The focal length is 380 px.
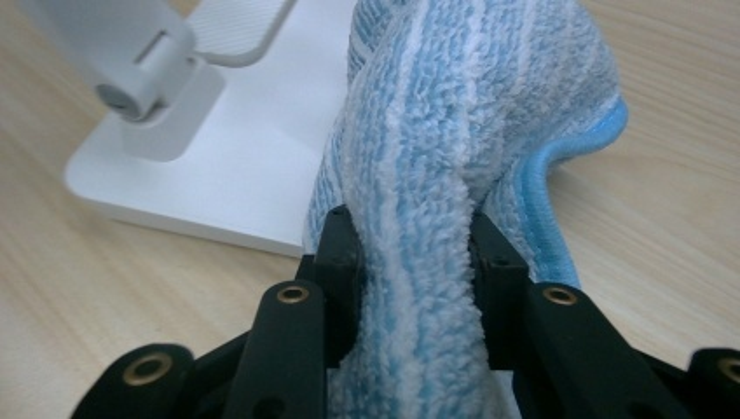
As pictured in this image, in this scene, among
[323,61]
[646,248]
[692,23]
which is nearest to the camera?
[646,248]

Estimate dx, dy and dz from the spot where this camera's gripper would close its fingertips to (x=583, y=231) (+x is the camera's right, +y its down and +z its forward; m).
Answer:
(0.068, 0.001, 0.022)

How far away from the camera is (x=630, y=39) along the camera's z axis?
19.3 centimetres

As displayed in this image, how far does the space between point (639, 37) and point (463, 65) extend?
0.175 metres

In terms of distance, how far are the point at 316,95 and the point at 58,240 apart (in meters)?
0.108

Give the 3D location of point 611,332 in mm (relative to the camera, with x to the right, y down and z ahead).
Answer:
(37, 19, 58)

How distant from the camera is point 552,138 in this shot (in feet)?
0.310

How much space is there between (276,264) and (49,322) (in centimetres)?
7.3

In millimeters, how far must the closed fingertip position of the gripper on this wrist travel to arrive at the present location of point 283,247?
36

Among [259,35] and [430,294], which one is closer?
[430,294]

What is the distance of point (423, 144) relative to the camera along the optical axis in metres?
0.079

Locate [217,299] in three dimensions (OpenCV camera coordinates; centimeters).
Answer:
(-4.9, 2.9, 12.3)

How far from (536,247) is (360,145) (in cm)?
5.0

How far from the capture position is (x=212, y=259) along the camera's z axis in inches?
5.13

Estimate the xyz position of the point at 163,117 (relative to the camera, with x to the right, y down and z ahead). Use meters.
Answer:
(-0.069, -0.030, 0.126)

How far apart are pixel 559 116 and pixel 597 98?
13 mm

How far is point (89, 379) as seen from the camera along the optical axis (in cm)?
11.1

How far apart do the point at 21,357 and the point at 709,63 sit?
0.300m

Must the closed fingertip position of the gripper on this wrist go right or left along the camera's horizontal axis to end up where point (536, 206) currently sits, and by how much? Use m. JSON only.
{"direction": "right", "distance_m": 0.032}

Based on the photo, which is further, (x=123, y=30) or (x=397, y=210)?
(x=123, y=30)

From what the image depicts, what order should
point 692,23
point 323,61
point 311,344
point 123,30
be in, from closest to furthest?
point 311,344 → point 123,30 → point 323,61 → point 692,23

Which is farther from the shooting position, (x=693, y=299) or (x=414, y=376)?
(x=693, y=299)

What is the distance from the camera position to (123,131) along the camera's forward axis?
0.420 feet

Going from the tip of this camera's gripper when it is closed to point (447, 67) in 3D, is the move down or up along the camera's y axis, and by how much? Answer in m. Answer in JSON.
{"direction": "up", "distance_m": 0.037}

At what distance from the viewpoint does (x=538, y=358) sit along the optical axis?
61 mm

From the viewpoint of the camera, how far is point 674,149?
154 mm

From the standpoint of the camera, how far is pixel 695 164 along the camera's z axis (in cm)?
14.9
